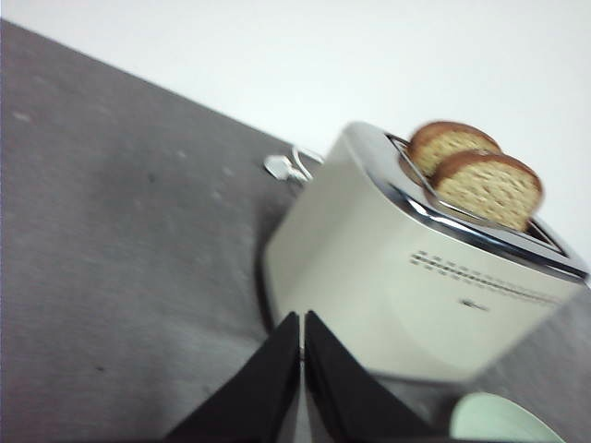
lens-to-pixel (297, 344) distance = 4.1 inches
lens-to-pixel (35, 168) distance = 15.6 inches
lens-to-pixel (508, 74) distance = 31.4 inches
lens-to-pixel (118, 244) distance = 14.8 inches
lens-to-pixel (265, 209) distance = 21.9 inches
lens-to-pixel (17, 172) distance = 15.0 inches
